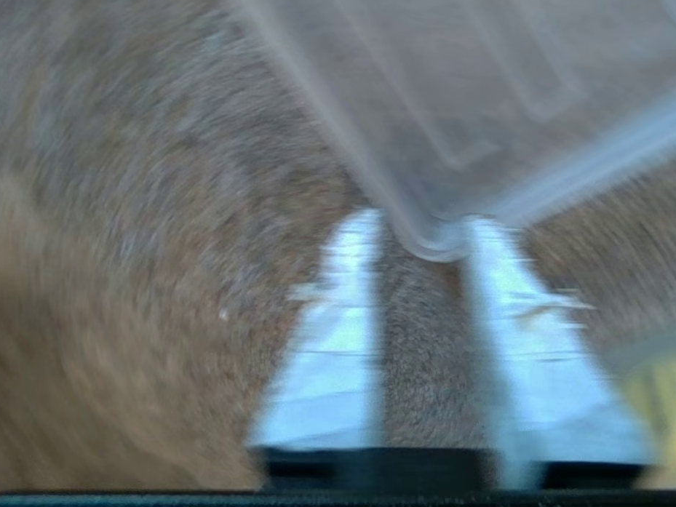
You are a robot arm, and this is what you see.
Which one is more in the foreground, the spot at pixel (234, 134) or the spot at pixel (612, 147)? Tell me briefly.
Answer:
That would be the spot at pixel (612, 147).
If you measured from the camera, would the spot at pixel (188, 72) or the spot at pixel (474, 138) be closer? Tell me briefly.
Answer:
The spot at pixel (474, 138) is nearer.
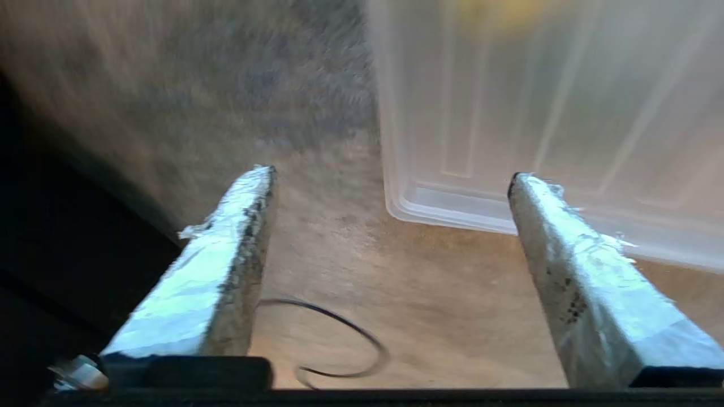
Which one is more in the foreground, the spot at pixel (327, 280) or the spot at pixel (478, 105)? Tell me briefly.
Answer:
That would be the spot at pixel (478, 105).
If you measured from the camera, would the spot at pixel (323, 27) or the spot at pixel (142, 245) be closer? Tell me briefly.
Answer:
The spot at pixel (323, 27) is nearer.
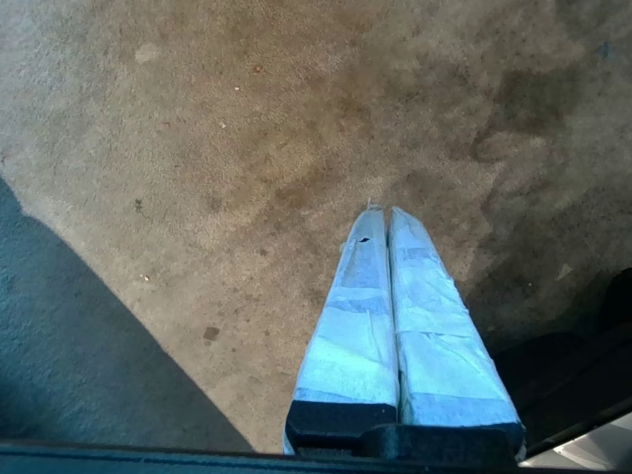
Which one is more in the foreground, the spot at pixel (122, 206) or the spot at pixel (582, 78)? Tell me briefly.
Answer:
That would be the spot at pixel (582, 78).
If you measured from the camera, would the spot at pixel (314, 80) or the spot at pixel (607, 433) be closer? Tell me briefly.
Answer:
The spot at pixel (607, 433) is nearer.
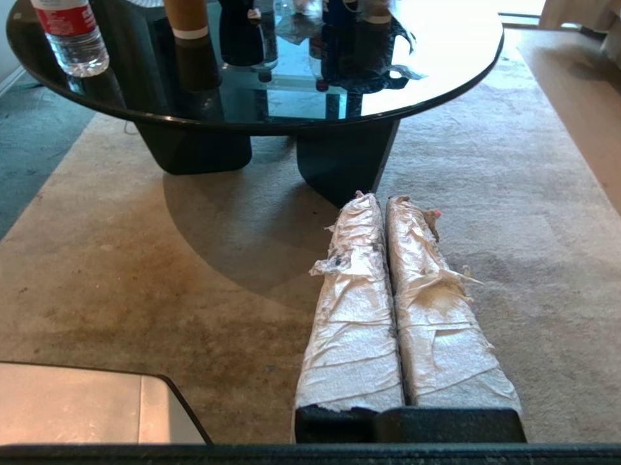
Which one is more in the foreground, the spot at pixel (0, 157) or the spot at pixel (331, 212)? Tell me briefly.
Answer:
That would be the spot at pixel (331, 212).
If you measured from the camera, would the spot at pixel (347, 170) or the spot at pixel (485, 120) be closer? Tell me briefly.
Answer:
The spot at pixel (347, 170) is nearer.
